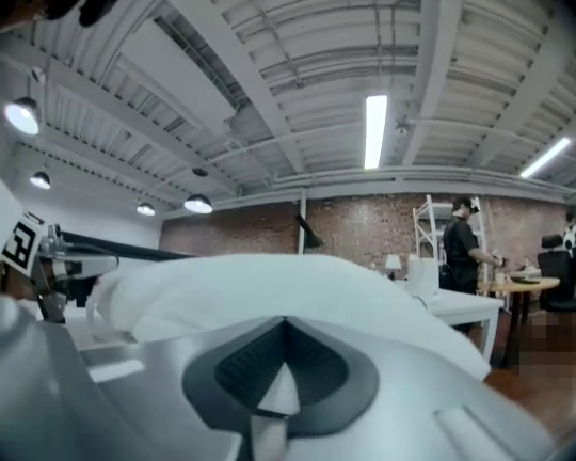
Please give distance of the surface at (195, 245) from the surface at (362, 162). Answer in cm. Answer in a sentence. The distance separating the surface at (195, 245) and the surface at (362, 162) is roughly 473.3 cm.
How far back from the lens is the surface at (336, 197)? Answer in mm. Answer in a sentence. The surface at (336, 197) is at a depth of 3179 mm.
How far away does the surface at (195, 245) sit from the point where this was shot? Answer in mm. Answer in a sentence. The distance between the lens and the surface at (195, 245) is 4313 mm.
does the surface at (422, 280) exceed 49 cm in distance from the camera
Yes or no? yes
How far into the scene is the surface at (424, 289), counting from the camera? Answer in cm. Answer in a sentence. The surface at (424, 289) is at a depth of 63.5 cm.
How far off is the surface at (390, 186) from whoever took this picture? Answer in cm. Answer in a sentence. From the lens, the surface at (390, 186) is about 281.2 cm away.
